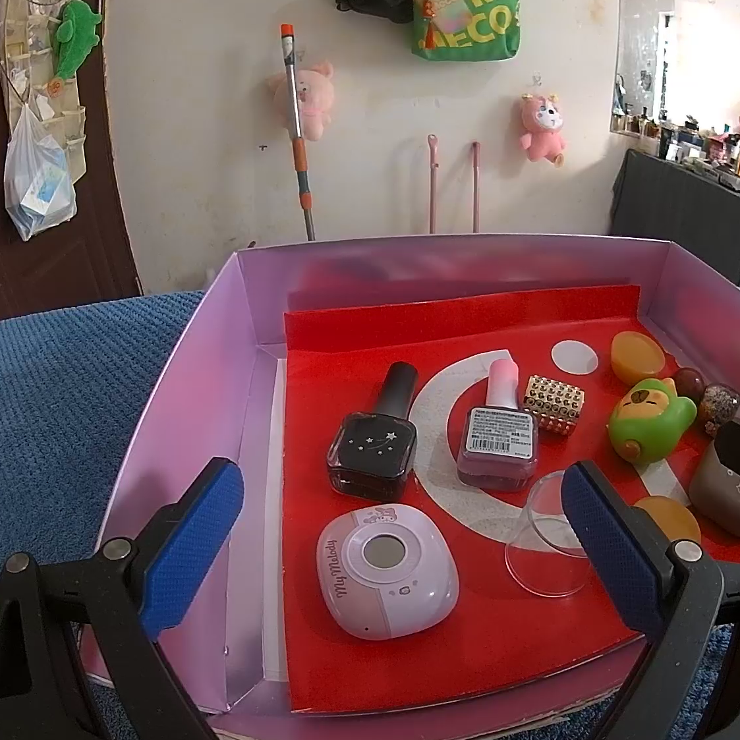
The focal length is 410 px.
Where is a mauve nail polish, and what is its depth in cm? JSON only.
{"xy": [499, 440], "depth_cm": 16.7}
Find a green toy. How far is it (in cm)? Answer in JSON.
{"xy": [651, 420], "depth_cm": 15.9}
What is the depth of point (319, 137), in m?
1.034
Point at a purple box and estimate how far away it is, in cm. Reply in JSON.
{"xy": [180, 391], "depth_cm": 13.6}
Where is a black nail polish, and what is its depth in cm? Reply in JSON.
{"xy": [374, 450], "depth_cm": 16.4}
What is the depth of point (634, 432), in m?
0.163
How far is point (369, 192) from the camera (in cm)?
122.1
